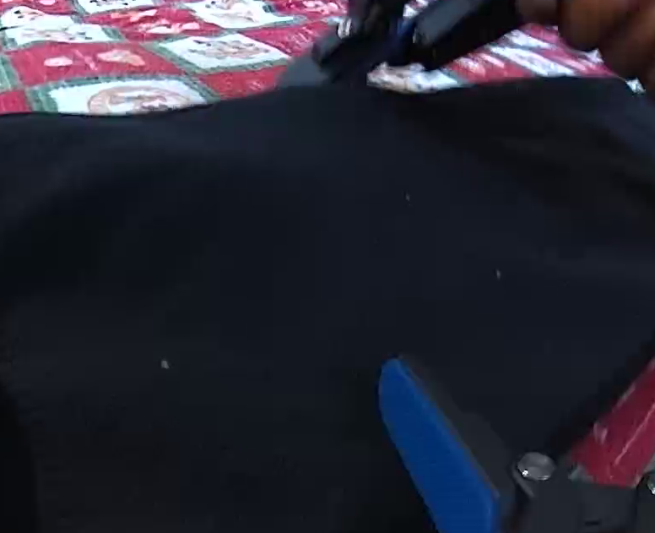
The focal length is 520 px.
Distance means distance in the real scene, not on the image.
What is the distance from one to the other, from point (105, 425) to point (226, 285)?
0.157ft

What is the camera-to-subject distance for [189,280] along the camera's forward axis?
0.409ft

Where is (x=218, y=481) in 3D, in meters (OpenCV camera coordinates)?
(-0.019, 0.042, 0.094)

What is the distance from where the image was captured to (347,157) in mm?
175

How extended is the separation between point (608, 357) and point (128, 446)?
14.1cm

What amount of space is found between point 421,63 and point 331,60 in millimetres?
62

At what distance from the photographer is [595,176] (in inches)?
8.94

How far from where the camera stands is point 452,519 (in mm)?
81

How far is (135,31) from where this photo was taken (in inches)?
14.03

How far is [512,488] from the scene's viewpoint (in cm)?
7.4

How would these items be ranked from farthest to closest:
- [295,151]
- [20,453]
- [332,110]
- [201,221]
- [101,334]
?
[332,110], [295,151], [201,221], [101,334], [20,453]

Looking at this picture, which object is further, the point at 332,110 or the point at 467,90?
the point at 467,90

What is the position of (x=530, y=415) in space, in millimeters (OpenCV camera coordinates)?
(56, 39, 127)

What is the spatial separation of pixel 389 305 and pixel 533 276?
58 mm

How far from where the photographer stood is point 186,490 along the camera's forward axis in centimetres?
9.1

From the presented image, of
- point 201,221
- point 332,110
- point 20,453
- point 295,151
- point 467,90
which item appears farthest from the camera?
point 467,90

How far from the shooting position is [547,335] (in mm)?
146

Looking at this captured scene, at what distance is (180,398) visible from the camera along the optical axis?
0.338ft

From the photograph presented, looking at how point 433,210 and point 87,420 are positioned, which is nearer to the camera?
point 87,420

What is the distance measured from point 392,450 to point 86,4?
526 mm

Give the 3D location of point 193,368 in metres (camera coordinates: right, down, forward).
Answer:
(-0.028, 0.023, 0.109)

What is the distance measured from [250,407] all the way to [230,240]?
49mm

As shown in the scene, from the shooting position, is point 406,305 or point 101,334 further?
point 406,305
